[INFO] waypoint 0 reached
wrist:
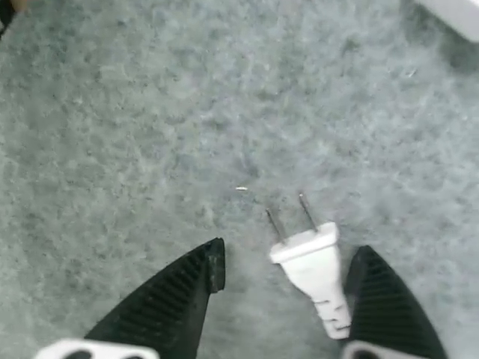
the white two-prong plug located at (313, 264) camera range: 128 millimetres
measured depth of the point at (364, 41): 110 millimetres
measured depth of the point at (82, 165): 146 millimetres
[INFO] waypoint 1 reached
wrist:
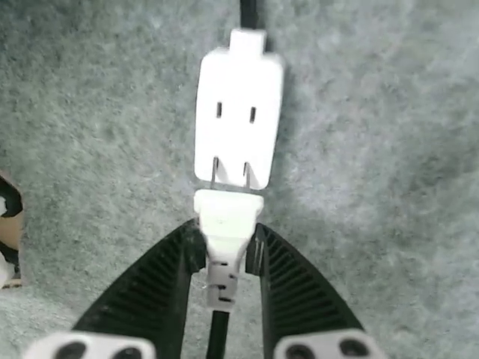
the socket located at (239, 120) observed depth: 120 millimetres
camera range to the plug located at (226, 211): 118 millimetres
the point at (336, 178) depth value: 143 millimetres
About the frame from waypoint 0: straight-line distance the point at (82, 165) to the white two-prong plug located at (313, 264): 105 millimetres
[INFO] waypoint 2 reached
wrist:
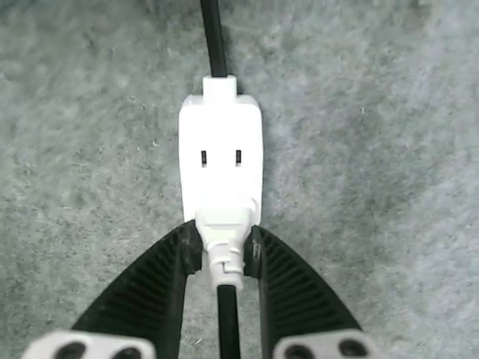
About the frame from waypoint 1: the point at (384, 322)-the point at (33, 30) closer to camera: the point at (33, 30)
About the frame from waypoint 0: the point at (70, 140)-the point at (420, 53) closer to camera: the point at (420, 53)
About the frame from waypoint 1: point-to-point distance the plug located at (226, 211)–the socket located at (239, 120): 33 millimetres
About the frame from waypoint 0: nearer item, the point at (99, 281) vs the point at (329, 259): the point at (329, 259)
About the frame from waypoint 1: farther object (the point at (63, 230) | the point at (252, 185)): the point at (63, 230)
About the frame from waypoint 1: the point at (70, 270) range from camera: 206 millimetres
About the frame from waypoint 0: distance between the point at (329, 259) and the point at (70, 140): 117 millimetres
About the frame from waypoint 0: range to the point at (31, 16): 136 millimetres
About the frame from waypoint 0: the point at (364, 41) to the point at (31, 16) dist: 129 millimetres
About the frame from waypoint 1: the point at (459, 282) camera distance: 156 millimetres
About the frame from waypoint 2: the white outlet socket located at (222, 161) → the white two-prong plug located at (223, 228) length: 24 millimetres
